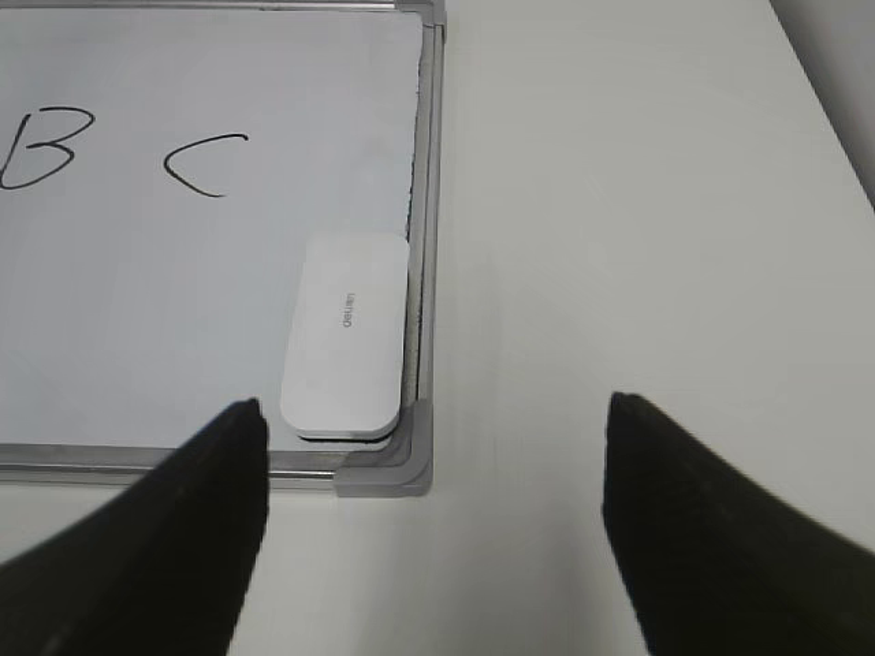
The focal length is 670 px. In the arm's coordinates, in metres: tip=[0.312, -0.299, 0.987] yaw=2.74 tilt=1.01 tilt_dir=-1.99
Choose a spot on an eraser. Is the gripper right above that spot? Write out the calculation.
Eraser: pixel (349, 335)
Where the gripper would land: (417, 623)
Error right in the picture: about -0.037 m
Error up in the picture: about 0.138 m
Picture right, in the arm's axes = (cos(yaw), sin(yaw)) = (cos(2.74), sin(2.74)) = (-0.920, 0.391)
Picture up, in the arm's axes = (-sin(yaw), cos(yaw)) = (-0.391, -0.920)
Move = error right * picture right + error up * picture up = -0.037 * (-0.920, 0.391) + 0.138 * (-0.391, -0.920) = (-0.020, -0.141) m
Goal = tip + move = (0.312, -0.299) + (-0.020, -0.141) = (0.292, -0.440) m
Distance to move = sqrt((-0.020)^2 + (-0.141)^2) = 0.142 m
Lined up (within 0.02 m)? 0.142 >= 0.02, so no
